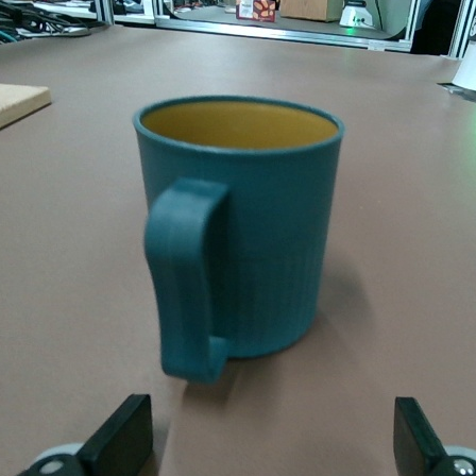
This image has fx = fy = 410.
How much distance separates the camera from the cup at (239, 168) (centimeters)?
13.2 centimeters

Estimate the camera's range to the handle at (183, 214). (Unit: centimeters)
12.1 centimeters

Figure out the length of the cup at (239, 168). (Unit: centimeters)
11.8 centimeters

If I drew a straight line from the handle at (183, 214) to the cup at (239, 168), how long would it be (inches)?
0.9 inches

